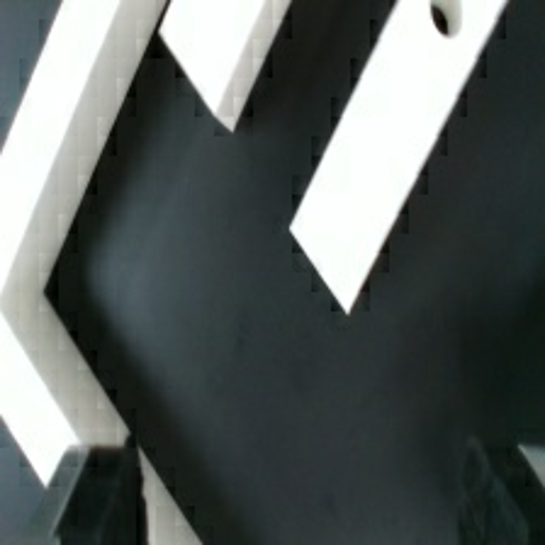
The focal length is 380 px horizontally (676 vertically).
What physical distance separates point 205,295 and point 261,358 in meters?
0.033

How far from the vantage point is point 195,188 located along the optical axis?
7.46 inches

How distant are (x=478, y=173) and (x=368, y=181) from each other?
0.060 m

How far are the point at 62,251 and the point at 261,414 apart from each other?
11.3 centimetres

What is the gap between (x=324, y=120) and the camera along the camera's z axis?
181mm

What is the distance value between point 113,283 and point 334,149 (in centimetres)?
11.9

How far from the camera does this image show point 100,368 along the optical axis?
0.198 meters

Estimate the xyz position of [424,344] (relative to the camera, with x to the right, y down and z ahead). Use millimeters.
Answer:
(69, 20, 180)

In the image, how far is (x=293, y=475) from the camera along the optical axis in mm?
189

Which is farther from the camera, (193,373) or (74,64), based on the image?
(193,373)

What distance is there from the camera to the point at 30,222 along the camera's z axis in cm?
17.2

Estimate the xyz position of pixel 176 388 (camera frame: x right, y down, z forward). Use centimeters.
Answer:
(-5.1, 3.4, 19.4)

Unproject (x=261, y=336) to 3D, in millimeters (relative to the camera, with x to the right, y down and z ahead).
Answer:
(-7, 19, 189)

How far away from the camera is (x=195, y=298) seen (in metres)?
0.192

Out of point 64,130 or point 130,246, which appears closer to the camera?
point 64,130

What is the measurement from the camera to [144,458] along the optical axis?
19.7cm

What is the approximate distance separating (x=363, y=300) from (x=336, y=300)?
0.041ft

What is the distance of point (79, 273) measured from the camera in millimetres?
198

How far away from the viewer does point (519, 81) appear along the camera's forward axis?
170mm

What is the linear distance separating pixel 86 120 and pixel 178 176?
0.140 ft
